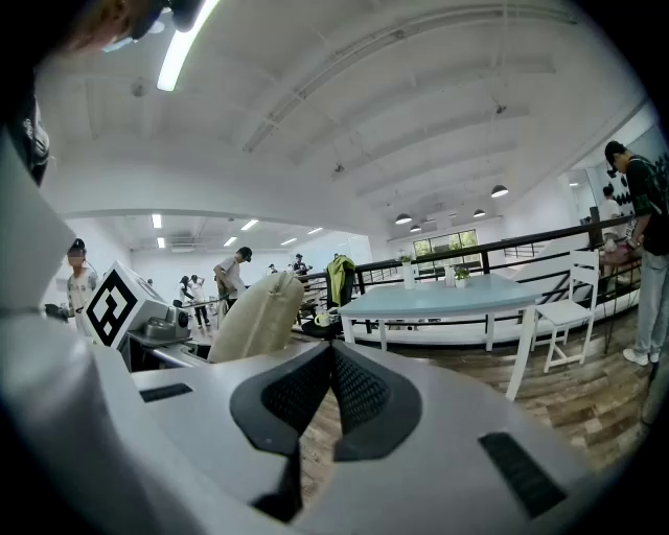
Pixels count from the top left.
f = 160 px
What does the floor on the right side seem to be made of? The floor seems to be made of wood planks.
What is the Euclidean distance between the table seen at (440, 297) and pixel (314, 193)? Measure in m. 3.8 m
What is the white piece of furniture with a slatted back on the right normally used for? Sitting on.
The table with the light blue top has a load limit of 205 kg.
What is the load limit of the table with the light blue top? The load limit of the table is 205 kg.
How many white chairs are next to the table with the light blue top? One white chair.
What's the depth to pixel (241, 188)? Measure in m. 2.5 m
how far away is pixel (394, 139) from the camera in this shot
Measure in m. 3.0 m
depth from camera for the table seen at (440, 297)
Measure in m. 0.9 m
